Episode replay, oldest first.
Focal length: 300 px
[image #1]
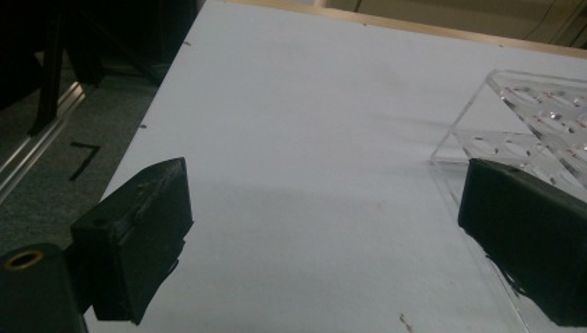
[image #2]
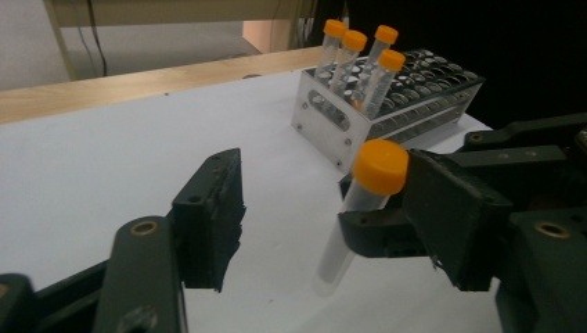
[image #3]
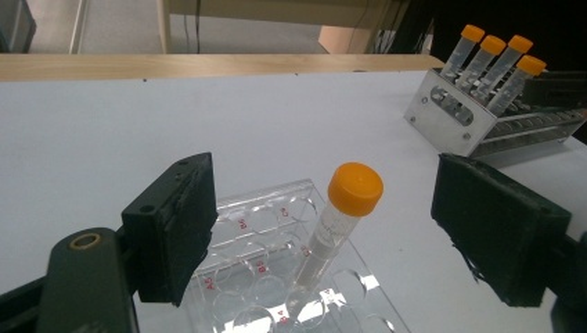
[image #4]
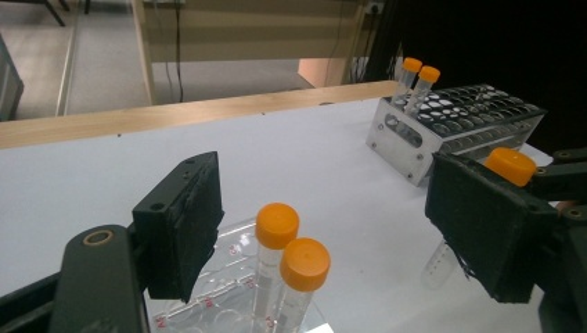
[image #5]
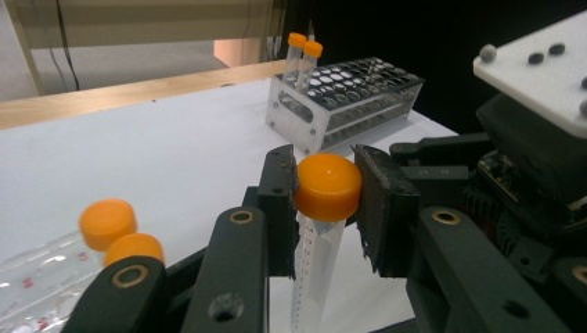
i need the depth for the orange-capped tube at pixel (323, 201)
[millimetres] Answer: 90
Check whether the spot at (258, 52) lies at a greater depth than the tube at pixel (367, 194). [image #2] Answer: yep
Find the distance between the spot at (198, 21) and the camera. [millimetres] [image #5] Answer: 1542
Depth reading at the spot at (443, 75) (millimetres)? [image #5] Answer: 1069
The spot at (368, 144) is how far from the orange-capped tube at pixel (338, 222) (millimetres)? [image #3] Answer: 235
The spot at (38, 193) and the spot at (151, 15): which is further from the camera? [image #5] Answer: spot at (151, 15)
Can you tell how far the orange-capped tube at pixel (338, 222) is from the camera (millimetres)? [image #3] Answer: 129
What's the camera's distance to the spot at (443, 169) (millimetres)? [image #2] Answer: 82
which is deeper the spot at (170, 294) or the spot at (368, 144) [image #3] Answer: spot at (368, 144)
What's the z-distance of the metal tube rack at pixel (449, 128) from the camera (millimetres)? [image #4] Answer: 351
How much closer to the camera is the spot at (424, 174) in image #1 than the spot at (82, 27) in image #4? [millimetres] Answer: 2550
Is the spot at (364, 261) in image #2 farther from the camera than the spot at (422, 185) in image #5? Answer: yep
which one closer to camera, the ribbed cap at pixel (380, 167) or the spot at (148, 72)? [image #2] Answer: ribbed cap at pixel (380, 167)
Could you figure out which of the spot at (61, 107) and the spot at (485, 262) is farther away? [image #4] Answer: spot at (61, 107)
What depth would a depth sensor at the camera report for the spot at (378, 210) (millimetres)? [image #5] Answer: 80
